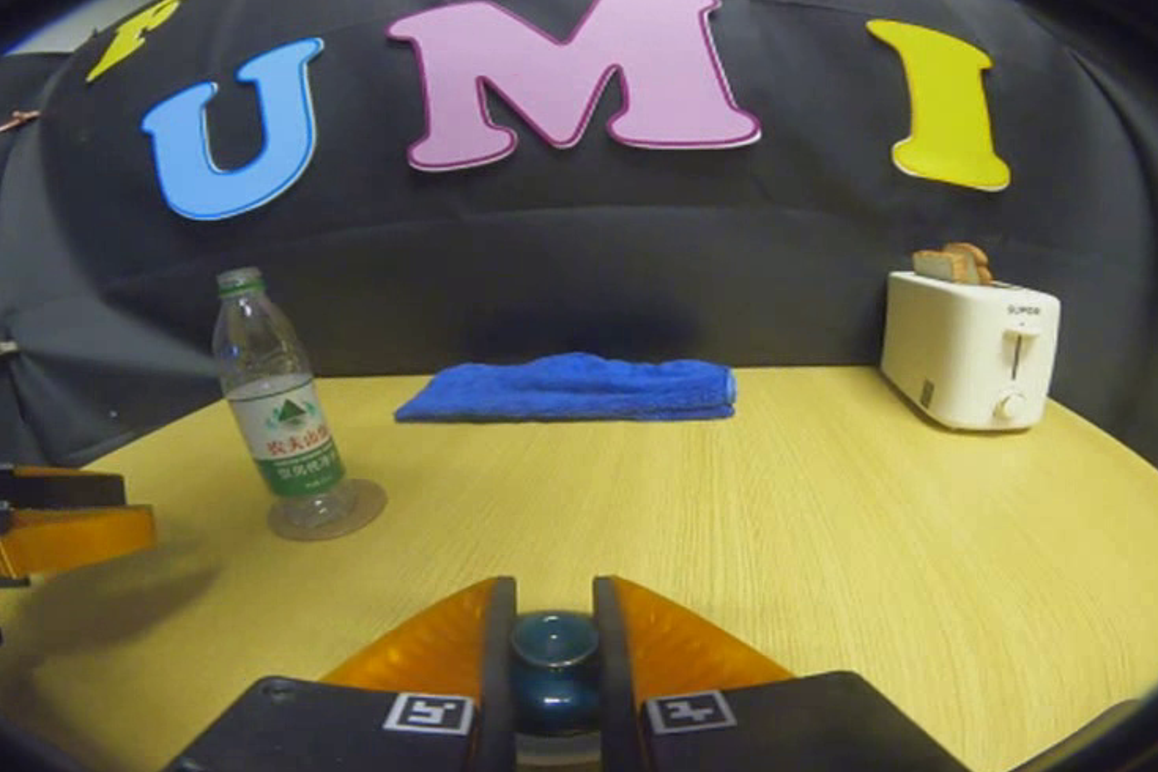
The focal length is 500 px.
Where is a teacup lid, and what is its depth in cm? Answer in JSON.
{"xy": [553, 643], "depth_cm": 10.9}
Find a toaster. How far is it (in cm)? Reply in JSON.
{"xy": [971, 348], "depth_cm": 35.6}
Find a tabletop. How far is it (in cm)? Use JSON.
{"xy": [801, 517], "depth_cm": 32.9}
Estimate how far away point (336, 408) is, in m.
0.651
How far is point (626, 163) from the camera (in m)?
0.505
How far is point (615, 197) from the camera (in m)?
0.532
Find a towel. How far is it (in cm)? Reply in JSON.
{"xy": [572, 388], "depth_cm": 59.4}
